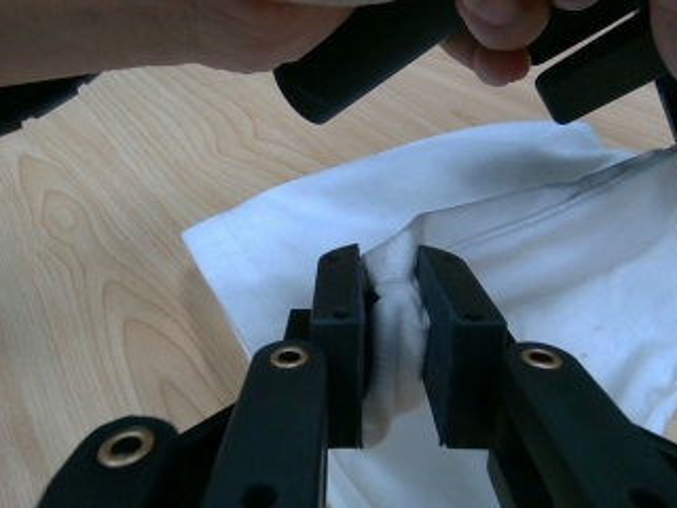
| depth of pixel (496, 113) | 28.7 centimetres |
| closer: pixel (477, 236) or pixel (273, 119) | Pixel (477, 236) |
| pixel (157, 161) distance to camera | 28.5 centimetres |
| measured distance pixel (466, 128) to pixel (496, 113) | 2.7 centimetres |
| camera depth of pixel (466, 128) | 27.7 centimetres |
| pixel (157, 161)–pixel (273, 119) distance | 7.9 centimetres |
